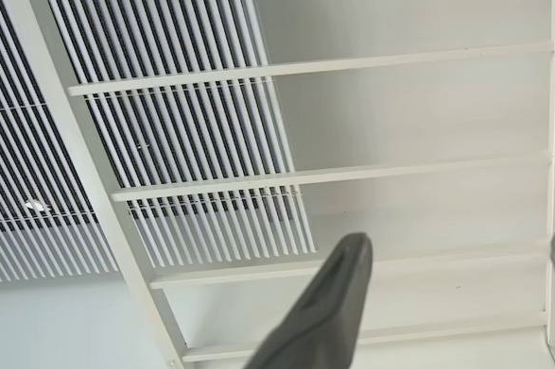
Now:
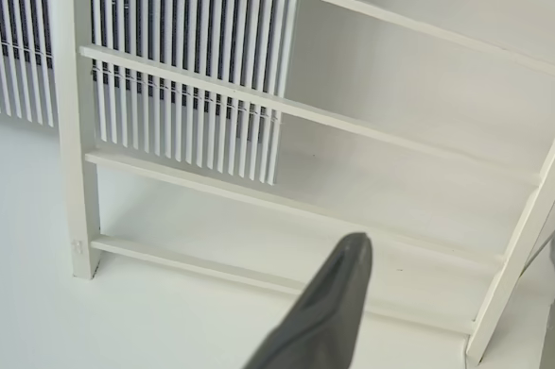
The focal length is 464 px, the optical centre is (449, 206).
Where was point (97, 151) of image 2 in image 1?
[159, 277]
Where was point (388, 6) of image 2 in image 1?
[353, 54]
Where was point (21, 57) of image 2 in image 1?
[74, 221]
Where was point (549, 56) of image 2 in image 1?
[520, 36]
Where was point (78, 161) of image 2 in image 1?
[146, 291]
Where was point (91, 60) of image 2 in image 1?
[126, 203]
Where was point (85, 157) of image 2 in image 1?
[150, 285]
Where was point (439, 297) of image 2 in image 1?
[505, 300]
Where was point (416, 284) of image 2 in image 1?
[479, 295]
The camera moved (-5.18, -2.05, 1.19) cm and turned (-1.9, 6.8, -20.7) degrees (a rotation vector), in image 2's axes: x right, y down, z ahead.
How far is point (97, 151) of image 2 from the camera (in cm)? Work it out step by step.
Match in image 1: (159, 277)
Lens distortion: too large to triangulate
Estimated depth ≈ 86.8 cm
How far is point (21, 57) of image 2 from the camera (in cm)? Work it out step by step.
Match in image 1: (74, 221)
Lens distortion: too large to triangulate
Estimated depth ≈ 92.7 cm
